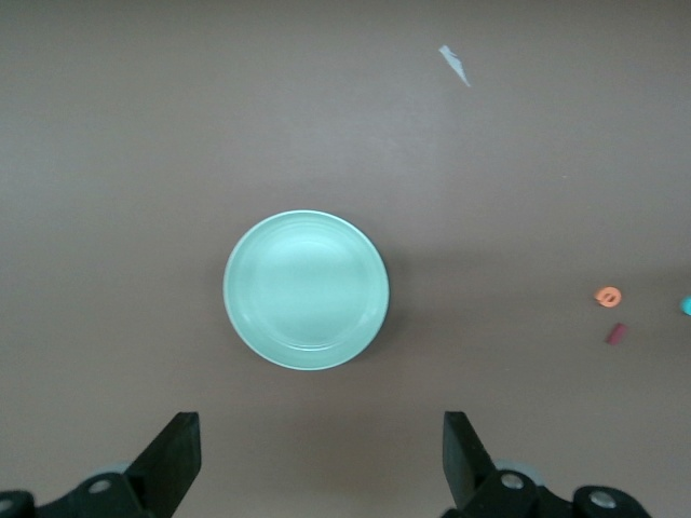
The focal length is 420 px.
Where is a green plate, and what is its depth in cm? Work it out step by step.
Position in the image: (306, 283)
Endpoints: (224, 290), (388, 290)
Apparent size = 388 − 224 = 164 px
True size ≈ 19.8 cm
Depth = focal length × true size ÷ apparent size = 420 × 19.8 ÷ 164 = 50.7 cm
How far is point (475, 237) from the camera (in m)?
0.508
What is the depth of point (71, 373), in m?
0.560
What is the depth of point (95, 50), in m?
0.488
